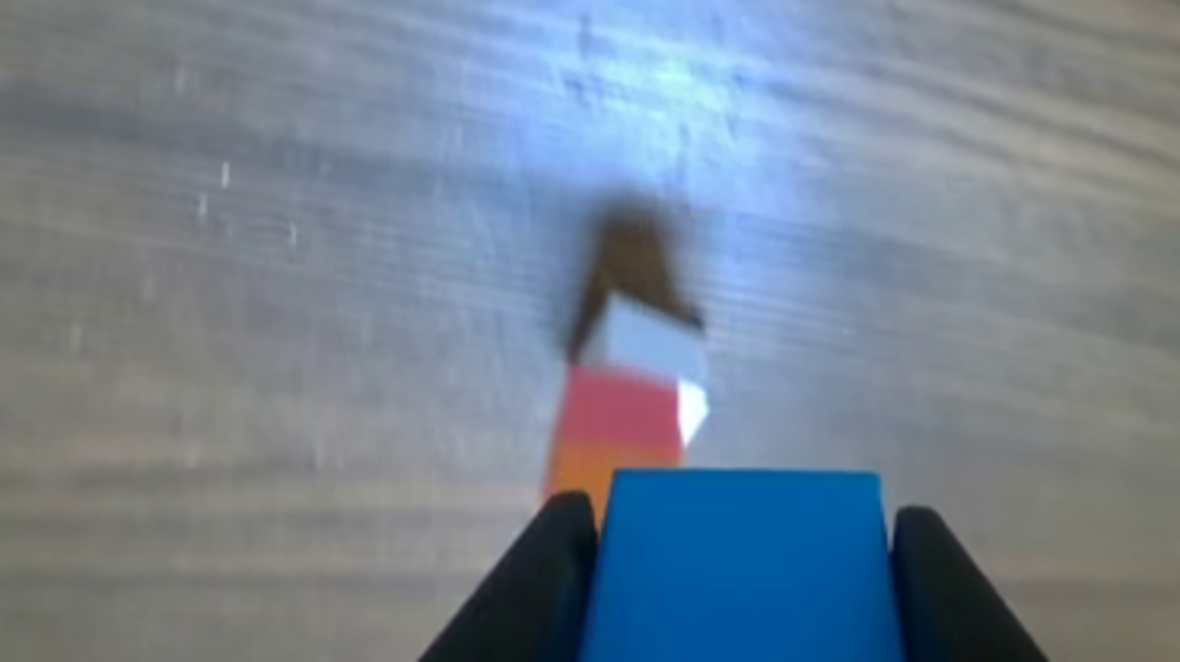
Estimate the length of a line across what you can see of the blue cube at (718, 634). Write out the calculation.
Real size ≈ 2.3 cm
Edge pixels: (586, 634), (898, 634)
Size in the image = 898 - 586 = 312 px
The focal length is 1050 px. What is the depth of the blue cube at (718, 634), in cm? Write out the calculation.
Distance = focal length × real size / size in the image = 1050 × 2.3 / 312 = 7.7 cm
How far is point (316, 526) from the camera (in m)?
0.284
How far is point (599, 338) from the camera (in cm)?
24.3
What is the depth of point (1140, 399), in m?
0.278
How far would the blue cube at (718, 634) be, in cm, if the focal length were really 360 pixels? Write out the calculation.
Distance = focal length × real size / size in the image = 360 × 2.3 / 312 = 2.7 cm
